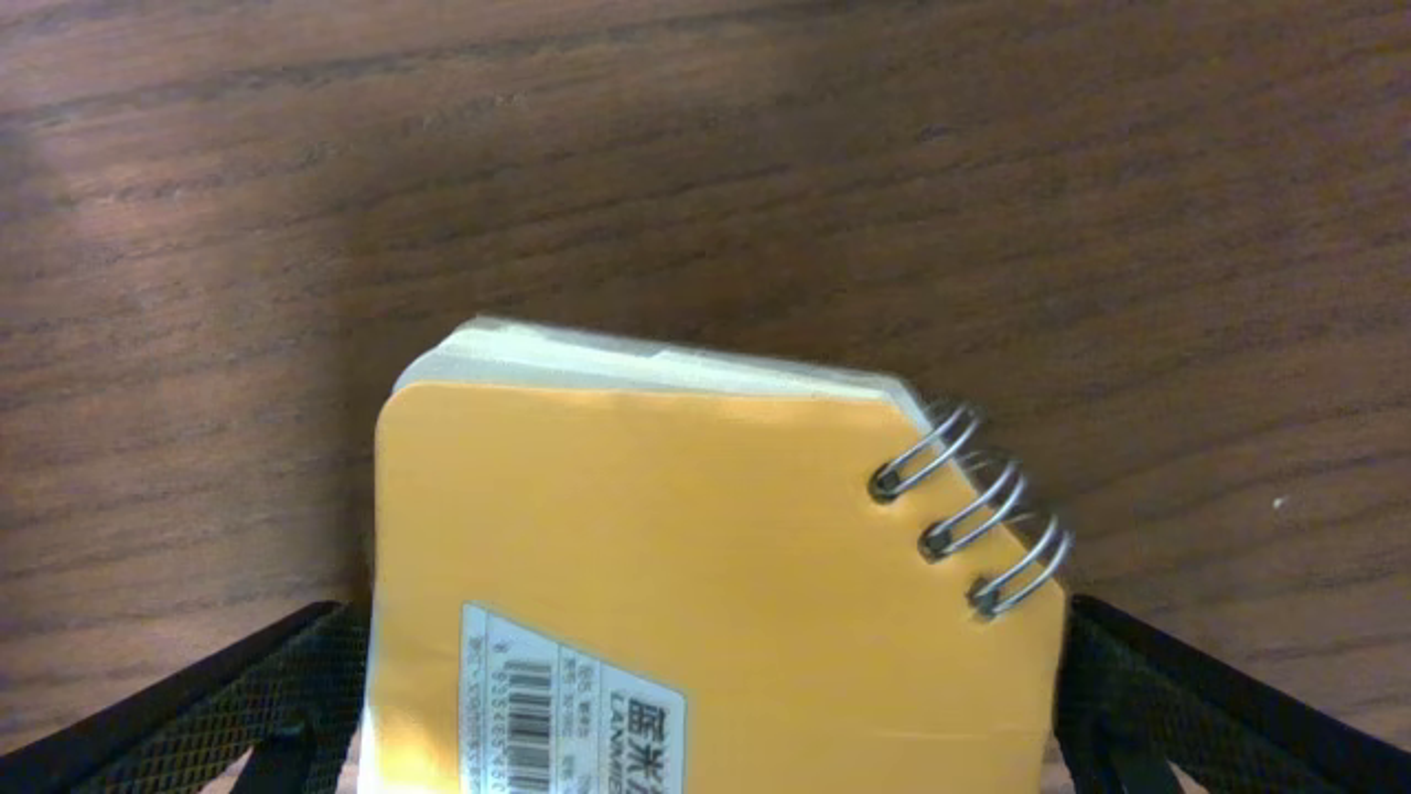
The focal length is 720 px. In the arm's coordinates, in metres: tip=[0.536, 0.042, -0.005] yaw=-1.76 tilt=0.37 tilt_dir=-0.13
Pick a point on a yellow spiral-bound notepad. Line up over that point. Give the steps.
Yellow spiral-bound notepad: at (686, 576)
Where the gripper would land: (697, 656)
Gap right in the picture ≈ -0.001 m
Gap up in the picture ≈ 0.016 m
Picture right, in the arm's axes = (cos(yaw), sin(yaw)) = (cos(-1.76), sin(-1.76)) = (-0.188, -0.982)
Picture up, in the arm's axes = (-sin(yaw), cos(yaw)) = (0.982, -0.188)
Move = gap right × picture right + gap up × picture up = -0.001 × (-0.188, -0.982) + 0.016 × (0.982, -0.188) = (0.016, -0.002) m
New position = tip + move = (0.536, 0.042) + (0.016, -0.002) = (0.552, 0.040) m
Length of the move = √(0.016² + (-0.002)²) = 0.016 m
Lined up before the move (within 0.02 m)? 0.016 < 0.02, so yes
